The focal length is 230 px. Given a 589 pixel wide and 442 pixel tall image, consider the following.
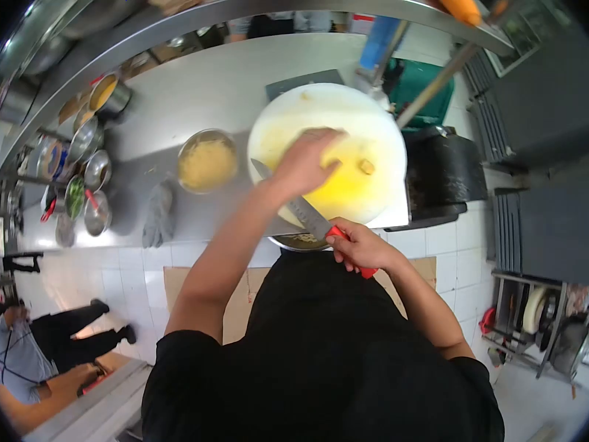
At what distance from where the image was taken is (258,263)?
1369 mm

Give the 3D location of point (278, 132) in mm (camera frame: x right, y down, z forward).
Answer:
(-36, -201, 488)

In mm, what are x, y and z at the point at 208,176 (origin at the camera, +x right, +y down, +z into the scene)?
(-216, -112, 539)

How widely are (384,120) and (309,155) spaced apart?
260 millimetres

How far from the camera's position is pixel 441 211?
0.636 meters

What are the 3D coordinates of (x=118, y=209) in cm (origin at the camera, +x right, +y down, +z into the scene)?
(-60.8, -4.3, 61.3)

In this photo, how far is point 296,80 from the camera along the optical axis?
556 millimetres

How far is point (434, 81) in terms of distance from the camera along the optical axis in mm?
295

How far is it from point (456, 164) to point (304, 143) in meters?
0.518

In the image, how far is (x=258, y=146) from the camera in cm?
48.6

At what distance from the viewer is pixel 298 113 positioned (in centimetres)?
48.6

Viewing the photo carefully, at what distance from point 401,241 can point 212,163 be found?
1258 millimetres

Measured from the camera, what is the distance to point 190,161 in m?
0.535

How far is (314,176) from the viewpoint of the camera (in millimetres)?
358

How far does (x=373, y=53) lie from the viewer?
0.471m
